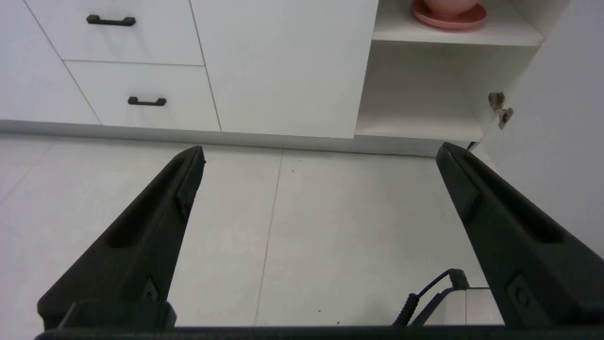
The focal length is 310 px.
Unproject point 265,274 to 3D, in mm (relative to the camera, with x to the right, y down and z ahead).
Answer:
(-88, 232, 725)

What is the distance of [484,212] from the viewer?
3.87 inches

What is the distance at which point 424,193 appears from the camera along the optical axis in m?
0.879

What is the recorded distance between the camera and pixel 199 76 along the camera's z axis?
0.750 meters

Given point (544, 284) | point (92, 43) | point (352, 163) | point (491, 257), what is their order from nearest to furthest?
point (544, 284) < point (491, 257) < point (92, 43) < point (352, 163)

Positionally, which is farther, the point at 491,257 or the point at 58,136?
the point at 58,136

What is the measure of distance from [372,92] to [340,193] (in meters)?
0.346

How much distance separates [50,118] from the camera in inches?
35.11

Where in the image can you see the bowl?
(445,7)

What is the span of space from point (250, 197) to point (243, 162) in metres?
0.137

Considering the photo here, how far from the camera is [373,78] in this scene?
1017 mm

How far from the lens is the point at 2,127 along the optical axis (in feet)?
3.334

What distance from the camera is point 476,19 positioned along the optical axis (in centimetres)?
67.6

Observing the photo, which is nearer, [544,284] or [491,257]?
[544,284]

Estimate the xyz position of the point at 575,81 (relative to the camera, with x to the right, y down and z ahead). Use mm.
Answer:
(525, -182, 592)

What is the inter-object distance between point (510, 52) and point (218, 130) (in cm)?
78.3

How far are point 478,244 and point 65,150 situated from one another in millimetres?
1205

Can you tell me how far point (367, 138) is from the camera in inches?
36.28
